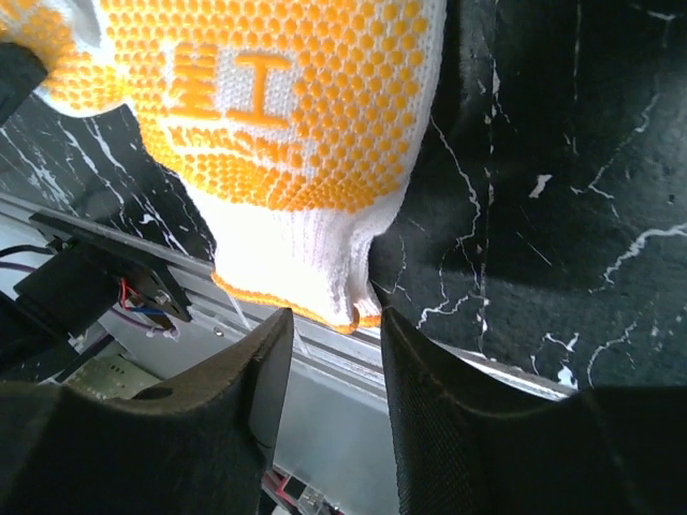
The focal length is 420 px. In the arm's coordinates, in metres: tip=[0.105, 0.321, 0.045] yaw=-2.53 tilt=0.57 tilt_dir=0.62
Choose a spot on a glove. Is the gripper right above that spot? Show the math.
Glove: at (284, 107)
Spot straight below the gripper: (383, 258)
Gap right in the image ≈ -0.023 m
Gap up in the image ≈ 0.069 m
Image right, in the arm's axes = (cos(yaw), sin(yaw)) = (cos(-2.53), sin(-2.53)) = (-0.819, -0.574)
Image up, in the arm's axes = (-sin(yaw), cos(yaw)) = (0.574, -0.819)
Move = gap right · image right + gap up · image up = -0.023 · (-0.819, -0.574) + 0.069 · (0.574, -0.819) = (0.058, -0.043) m
Goal = tip + move = (0.105, 0.321) + (0.058, -0.043) = (0.163, 0.278) m
Length of the move = √(0.058² + (-0.043)²) = 0.072 m
Lined up (within 0.02 m)? 0.072 ≥ 0.02, so no
